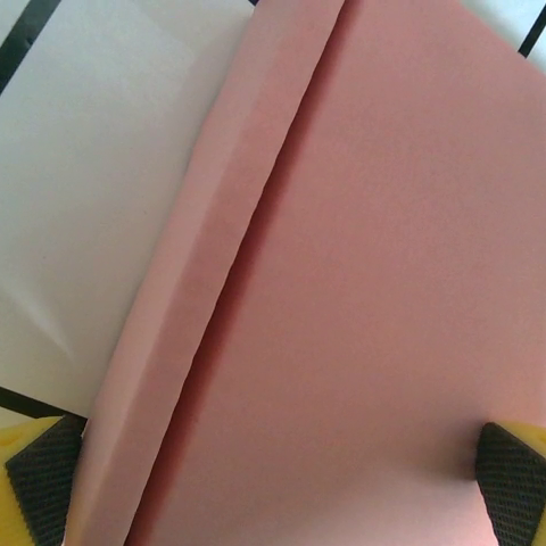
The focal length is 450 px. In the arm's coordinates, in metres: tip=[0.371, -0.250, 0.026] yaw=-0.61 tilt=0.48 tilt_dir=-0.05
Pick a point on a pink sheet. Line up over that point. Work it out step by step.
Pink sheet: at (432, 283)
Where the gripper would land: (279, 439)
Offset right in the picture ≈ 0.029 m
Offset up in the picture ≈ 0.032 m
Picture right, in the arm's axes = (cos(yaw), sin(yaw)) = (cos(-0.61), sin(-0.61)) = (0.820, -0.573)
Picture up, in the arm's axes = (-sin(yaw), cos(yaw)) = (0.573, 0.820)
Move = offset right · picture right + offset up · picture up = 0.029 · (0.820, -0.573) + 0.032 · (0.573, 0.820) = (0.042, 0.010) m
New position = tip + move = (0.371, -0.250) + (0.042, 0.010) = (0.413, -0.240) m
Distance to move = √(0.042² + 0.010²) = 0.043 m
Lined up to begin with (within 0.02 m)? 0.043 ≥ 0.02, so no
